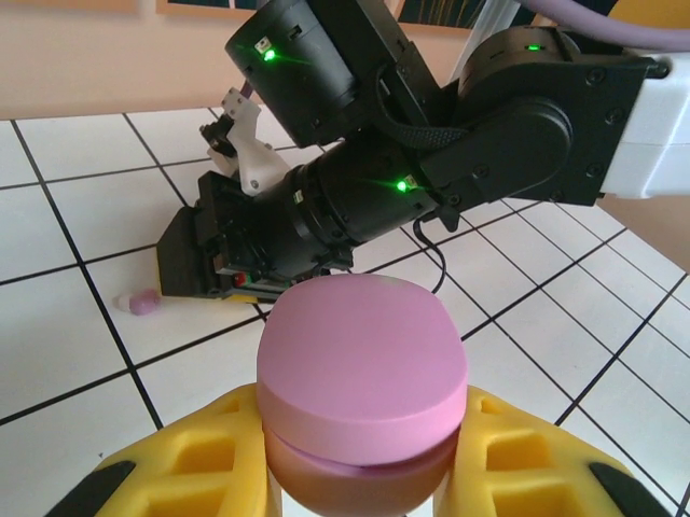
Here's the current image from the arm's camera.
Say the depth of the lilac oval charging case at x=363, y=372.
Answer: 72 mm
What is the distance between the camera and the surface at x=478, y=17?
Answer: 753 mm
How far does the surface at x=483, y=127 lie from the point of view of this shot?
Answer: 163 mm
